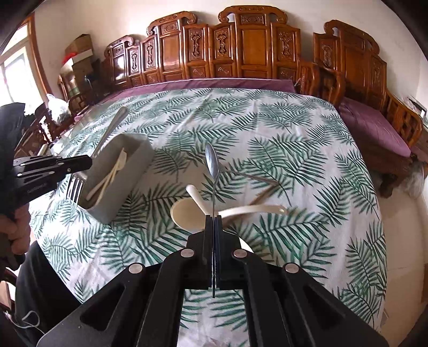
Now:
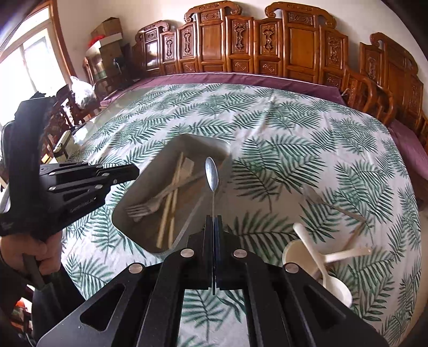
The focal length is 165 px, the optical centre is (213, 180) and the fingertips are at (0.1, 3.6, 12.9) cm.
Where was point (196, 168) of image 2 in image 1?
[127, 158]
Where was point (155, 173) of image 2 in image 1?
[100, 164]
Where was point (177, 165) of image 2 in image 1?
[118, 158]
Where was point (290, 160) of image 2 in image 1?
[204, 142]
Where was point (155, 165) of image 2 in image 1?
[99, 159]
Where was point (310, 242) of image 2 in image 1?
[201, 199]
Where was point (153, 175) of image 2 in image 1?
[99, 166]
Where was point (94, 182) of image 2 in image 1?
[50, 169]
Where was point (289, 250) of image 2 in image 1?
[178, 206]
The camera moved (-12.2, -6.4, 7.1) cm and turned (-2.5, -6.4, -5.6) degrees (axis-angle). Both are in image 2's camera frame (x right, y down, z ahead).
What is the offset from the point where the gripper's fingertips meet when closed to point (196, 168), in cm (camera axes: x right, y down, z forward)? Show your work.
In image 1: (127, 158)
Lens distortion: too large to triangulate
Depth by eye ~ 30.8 cm
Right of the camera = (x - centre x) * depth / focal length = (196 - 213) * 30.8 / 165 = -3.2 cm
Down from the camera = (y - centre y) * depth / focal length = (168 - 180) * 30.8 / 165 = -2.2 cm
From the fingertips = (right, down, depth) - fingertips = (-3.2, -2.2, 30.8) - (0.1, 3.6, 12.9) = (-3.3, -5.8, 17.9) cm
Between the fingers? no
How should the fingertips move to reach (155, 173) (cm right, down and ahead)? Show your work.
In image 1: (100, 164)
Lens distortion: too large to triangulate
Depth by eye ~ 27.9 cm
Right of the camera ~ -10.3 cm
Down from the camera ~ -1.3 cm
From the fingertips = (right, down, depth) - fingertips = (-10.3, -1.3, 27.9) - (0.1, 3.6, 12.9) = (-10.4, -4.9, 15.0) cm
Between the fingers? no
